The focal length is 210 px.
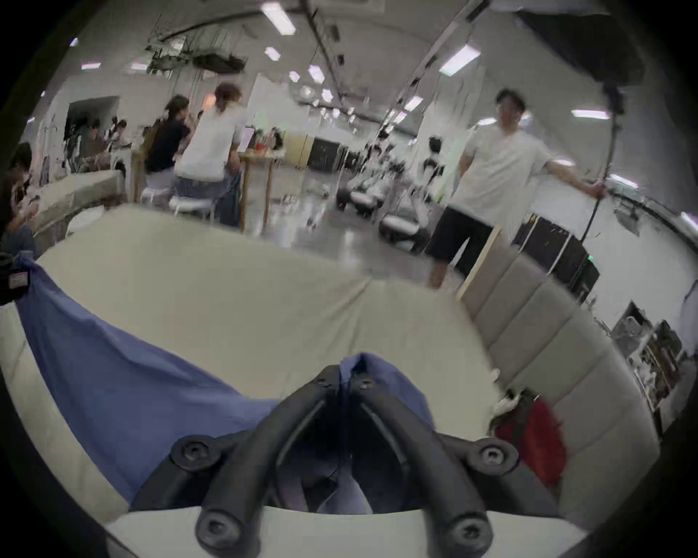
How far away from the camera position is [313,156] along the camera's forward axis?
21.114ft

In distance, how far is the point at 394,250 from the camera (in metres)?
2.538

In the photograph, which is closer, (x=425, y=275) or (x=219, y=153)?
(x=219, y=153)

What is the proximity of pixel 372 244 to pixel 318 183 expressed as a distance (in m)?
3.398

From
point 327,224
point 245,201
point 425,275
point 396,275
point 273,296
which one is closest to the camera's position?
point 273,296

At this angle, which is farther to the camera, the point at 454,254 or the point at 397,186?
the point at 397,186

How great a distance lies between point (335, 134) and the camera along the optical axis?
6122 mm

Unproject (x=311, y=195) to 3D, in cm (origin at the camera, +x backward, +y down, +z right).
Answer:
(-365.3, -157.7, -71.7)

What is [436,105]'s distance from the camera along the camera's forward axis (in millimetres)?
3711

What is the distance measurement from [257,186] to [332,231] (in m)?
2.061

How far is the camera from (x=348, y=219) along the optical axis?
301.9cm

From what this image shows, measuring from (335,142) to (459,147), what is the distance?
5.102 m

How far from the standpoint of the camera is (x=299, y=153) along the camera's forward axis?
625.5cm

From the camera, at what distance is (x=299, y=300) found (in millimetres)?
582

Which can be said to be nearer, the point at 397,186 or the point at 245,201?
the point at 245,201

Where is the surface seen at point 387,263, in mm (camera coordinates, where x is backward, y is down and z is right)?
(-2148, -165, 400)

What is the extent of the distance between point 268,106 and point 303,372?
7.578 meters

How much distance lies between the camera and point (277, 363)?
1.309 feet

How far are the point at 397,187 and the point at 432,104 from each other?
318.0 cm

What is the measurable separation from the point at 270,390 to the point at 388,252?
2.207 meters

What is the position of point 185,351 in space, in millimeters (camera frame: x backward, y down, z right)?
(-327, 151, -345)

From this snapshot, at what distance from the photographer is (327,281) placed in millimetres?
705

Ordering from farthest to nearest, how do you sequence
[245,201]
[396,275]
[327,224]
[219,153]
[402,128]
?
[402,128] > [327,224] > [396,275] > [245,201] > [219,153]
